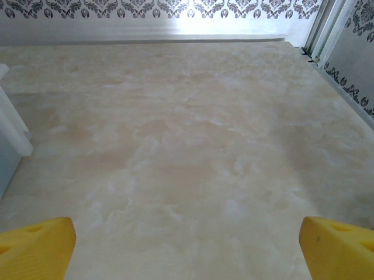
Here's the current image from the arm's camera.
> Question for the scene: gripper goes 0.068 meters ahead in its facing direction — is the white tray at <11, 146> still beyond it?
yes
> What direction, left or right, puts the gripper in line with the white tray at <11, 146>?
The side of the gripper that the white tray at <11, 146> is on is the left.
